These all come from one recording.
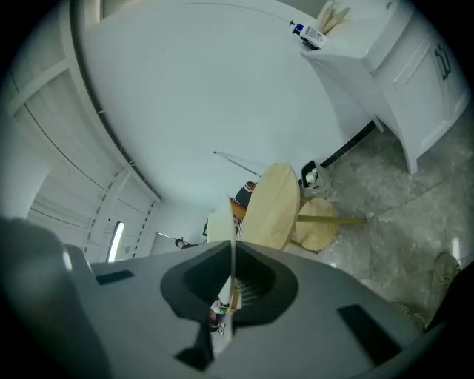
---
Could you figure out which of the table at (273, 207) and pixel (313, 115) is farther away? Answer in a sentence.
Comparing how far the table at (273, 207) and pixel (313, 115) are from the camera, the farther is pixel (313, 115).

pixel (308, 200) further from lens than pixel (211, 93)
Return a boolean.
True

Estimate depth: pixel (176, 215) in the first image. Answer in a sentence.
By my estimate, pixel (176, 215) in the first image is 317.8 centimetres from the camera.

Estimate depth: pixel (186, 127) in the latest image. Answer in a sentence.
The camera is separated from pixel (186, 127) in the latest image by 91.4 centimetres.

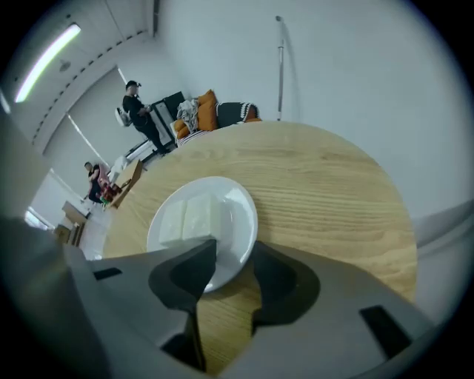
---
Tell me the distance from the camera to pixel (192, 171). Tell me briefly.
The z-distance from the camera to pixel (192, 171) is 22.2 centimetres.

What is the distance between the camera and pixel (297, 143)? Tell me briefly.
Pixel (297, 143) lies at roughly 20.4 centimetres from the camera.

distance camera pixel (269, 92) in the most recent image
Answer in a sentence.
By my estimate, pixel (269, 92) in the most recent image is 57.1 centimetres from the camera.

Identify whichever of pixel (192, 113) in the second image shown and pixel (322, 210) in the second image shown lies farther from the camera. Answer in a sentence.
Comparing pixel (322, 210) in the second image shown and pixel (192, 113) in the second image shown, the more distant object is pixel (192, 113) in the second image shown.

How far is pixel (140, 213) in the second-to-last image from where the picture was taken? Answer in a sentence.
From the lens, pixel (140, 213) in the second-to-last image is about 251.6 centimetres away.

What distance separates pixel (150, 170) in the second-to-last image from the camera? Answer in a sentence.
From where the picture was taken, pixel (150, 170) in the second-to-last image is about 178.7 centimetres away.

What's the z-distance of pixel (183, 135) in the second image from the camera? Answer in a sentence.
The distance between the lens and pixel (183, 135) in the second image is 142.6 centimetres.

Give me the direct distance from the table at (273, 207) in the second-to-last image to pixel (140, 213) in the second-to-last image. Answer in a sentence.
The segment joining the table at (273, 207) in the second-to-last image and pixel (140, 213) in the second-to-last image has a length of 349.1 centimetres.

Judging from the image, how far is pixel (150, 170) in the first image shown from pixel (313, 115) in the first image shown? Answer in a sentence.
The 3D distance between pixel (150, 170) in the first image shown and pixel (313, 115) in the first image shown comes to 245.5 centimetres.

